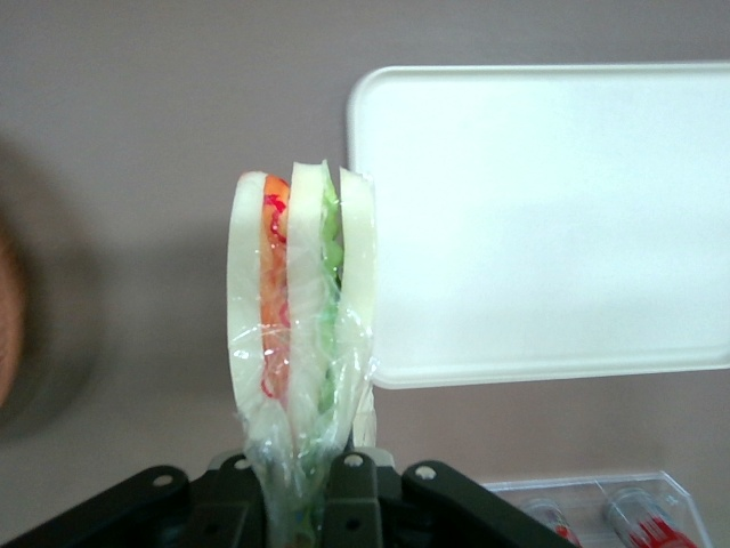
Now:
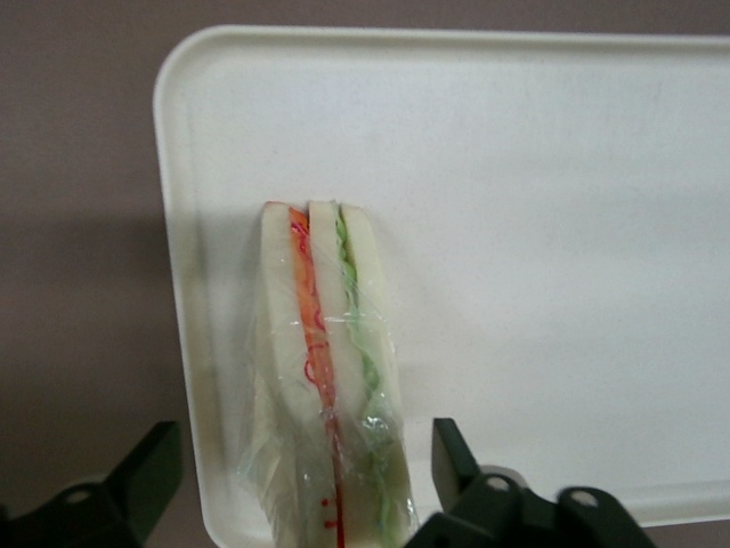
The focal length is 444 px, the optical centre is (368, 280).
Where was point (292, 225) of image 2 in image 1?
moved
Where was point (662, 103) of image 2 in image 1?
[636, 103]
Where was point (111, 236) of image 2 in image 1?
hidden
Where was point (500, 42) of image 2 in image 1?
[537, 70]
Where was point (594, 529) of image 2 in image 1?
on the gripper
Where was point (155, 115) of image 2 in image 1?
[343, 117]
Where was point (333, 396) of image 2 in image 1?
moved
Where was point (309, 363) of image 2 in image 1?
moved
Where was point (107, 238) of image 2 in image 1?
hidden
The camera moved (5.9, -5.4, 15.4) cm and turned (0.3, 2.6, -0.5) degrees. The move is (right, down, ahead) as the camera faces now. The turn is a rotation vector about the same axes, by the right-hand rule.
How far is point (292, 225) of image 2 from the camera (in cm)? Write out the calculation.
In image 1: it moved, so can't triangulate
Estimated depth ≈ 20.3 cm
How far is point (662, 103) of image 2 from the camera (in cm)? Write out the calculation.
In image 1: (636, 103)
Lens distortion: small
Without the rotation = (636, 103) rotated by (-0.3, -2.6, 0.5) degrees = (610, 112)
Shift in x = 610 - 662 = -52 px
Pixels from centre = 610 - 368 = 242 px
Depth = (focal length · move right - pixels from centre · move ahead) / shift = (444 · 5.9 - 242 · 15.4) / (-52) = (2619.6 - 3726.8) / (-52) = -1107.2 / (-52) = 21.3 cm
